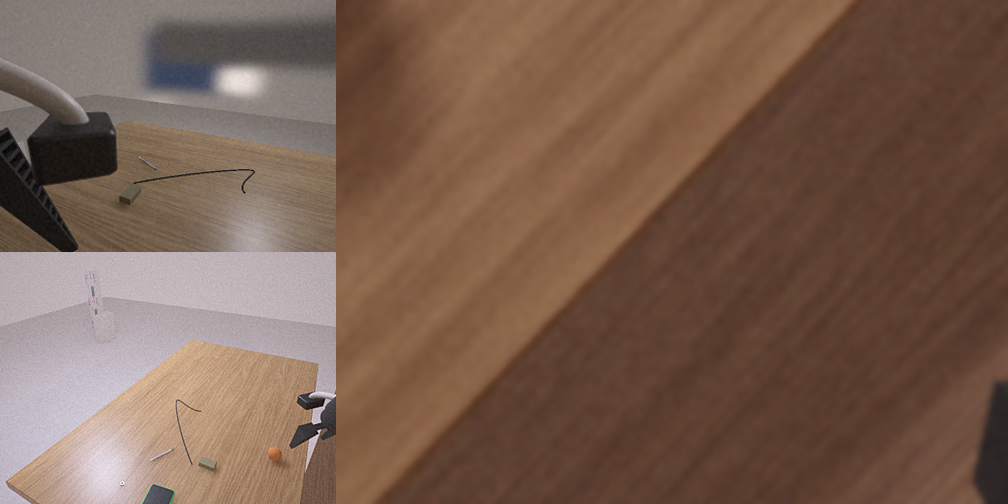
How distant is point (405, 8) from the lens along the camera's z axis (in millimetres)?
220

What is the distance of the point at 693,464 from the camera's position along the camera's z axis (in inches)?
18.82

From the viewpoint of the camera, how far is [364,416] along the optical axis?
221mm

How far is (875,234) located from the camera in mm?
523
